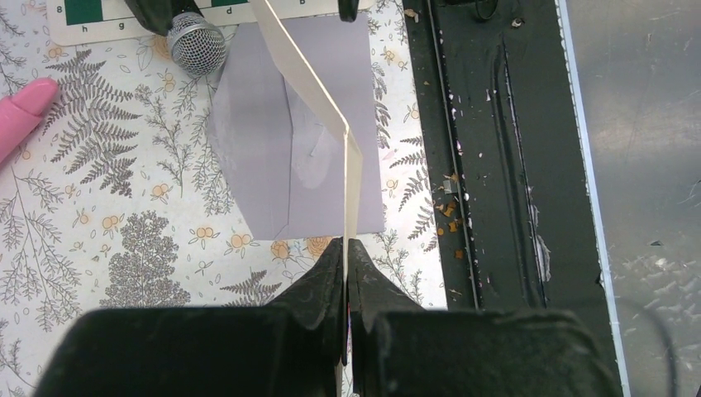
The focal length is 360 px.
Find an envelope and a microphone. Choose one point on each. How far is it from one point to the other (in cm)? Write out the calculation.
Envelope: pixel (283, 146), depth ≈ 35.2 cm
Microphone: pixel (171, 18), depth ≈ 32.0 cm
Difference across the image ≈ 14.8 cm
Depth difference = 35.2 - 32.0 = 3.2 cm
Total distance = √(difference across the image² + depth difference²) = √(14.8² + 3.2²) = 15.1 cm
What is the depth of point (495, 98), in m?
0.350
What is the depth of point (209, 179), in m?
0.353
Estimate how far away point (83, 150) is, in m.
0.355
